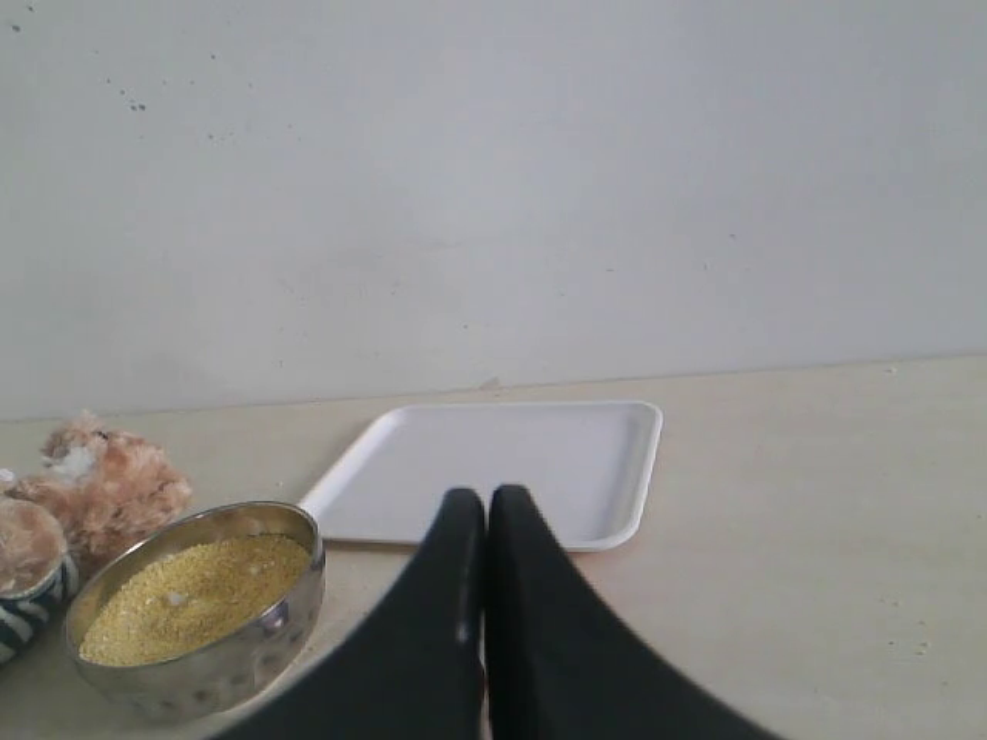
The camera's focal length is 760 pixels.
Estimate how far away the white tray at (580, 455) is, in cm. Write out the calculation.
Actual size ≈ 25.9 cm
Edge pixels: (319, 481), (649, 475)
Size in pixels = √((649 − 319)² + (481 − 475)²) = 330 px
Distance = focal length × actual size ÷ size in pixels = 760 × 25.9 ÷ 330 = 59.6 cm
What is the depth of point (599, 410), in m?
0.643
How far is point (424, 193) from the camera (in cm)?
65.8
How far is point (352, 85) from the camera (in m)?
0.625
